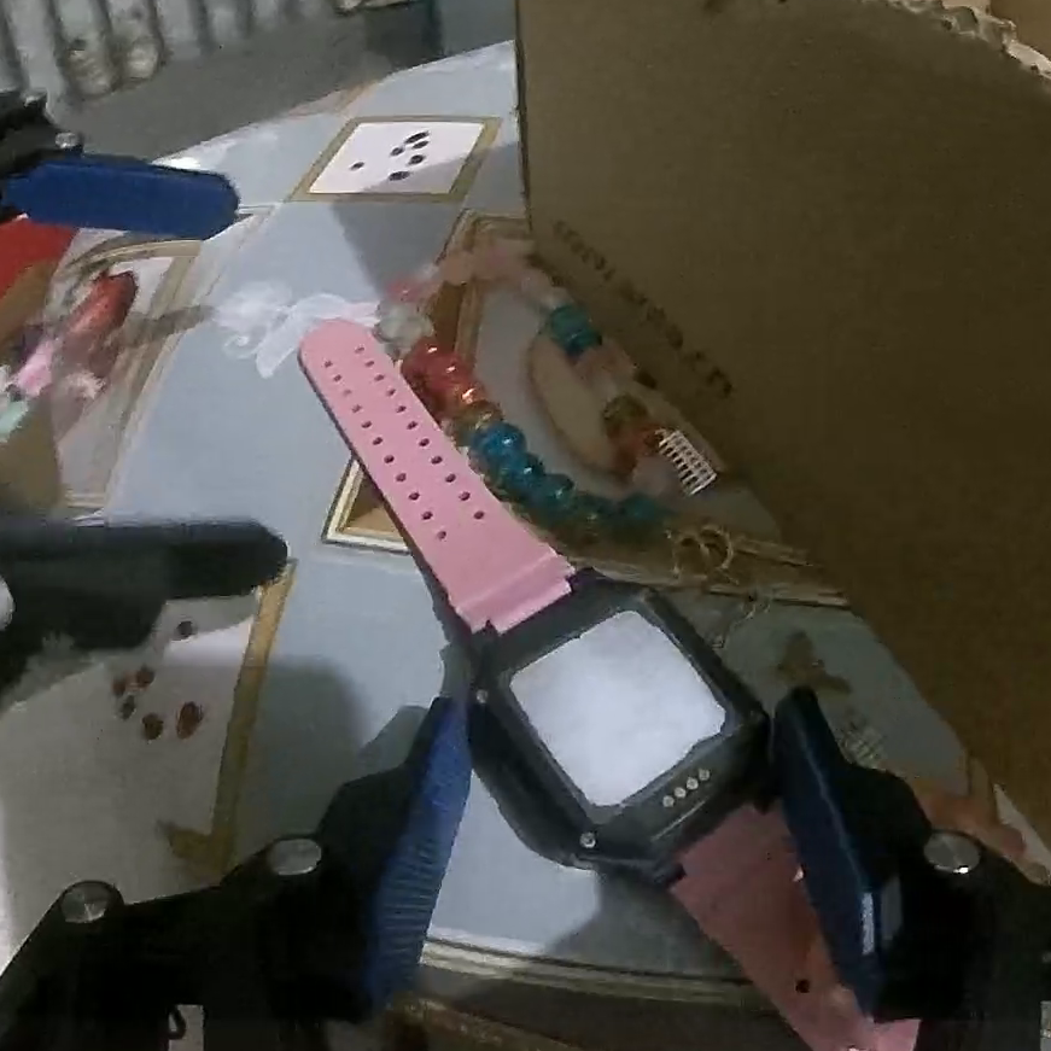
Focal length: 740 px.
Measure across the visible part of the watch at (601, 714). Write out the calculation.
True size ≈ 4.4 cm
Edges: (501, 801), (697, 633)
Size in pixels = sqrt((697 - 501)^2 + (801 - 633)^2) = 258 px
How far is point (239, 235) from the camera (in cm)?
21.9
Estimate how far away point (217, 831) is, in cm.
11.8
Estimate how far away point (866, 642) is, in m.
0.141
